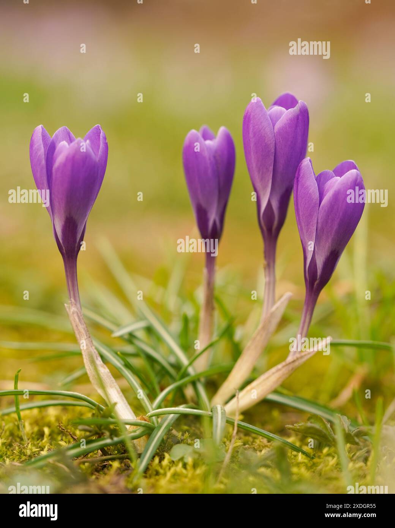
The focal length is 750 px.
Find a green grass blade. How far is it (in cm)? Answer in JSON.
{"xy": [147, 312], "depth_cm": 29.9}
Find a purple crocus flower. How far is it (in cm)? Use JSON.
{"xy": [209, 204], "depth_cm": 25.3}
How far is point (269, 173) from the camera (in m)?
0.240
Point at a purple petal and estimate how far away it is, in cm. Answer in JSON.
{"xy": [288, 159], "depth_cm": 23.7}
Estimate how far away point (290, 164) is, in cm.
23.8
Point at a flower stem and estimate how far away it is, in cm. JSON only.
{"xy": [92, 354], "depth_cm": 23.3}
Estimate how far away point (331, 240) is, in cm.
22.7
